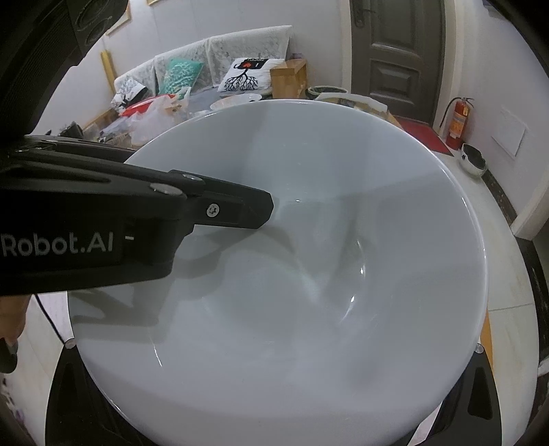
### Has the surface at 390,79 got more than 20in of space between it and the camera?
Yes.

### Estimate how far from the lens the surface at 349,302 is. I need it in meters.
Close to 0.089m.

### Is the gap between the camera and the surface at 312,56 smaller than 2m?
Yes.

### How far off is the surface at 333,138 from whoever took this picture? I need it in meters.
About 0.086m from the camera.

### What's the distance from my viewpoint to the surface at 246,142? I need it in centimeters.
Somewhere near 9.5cm.

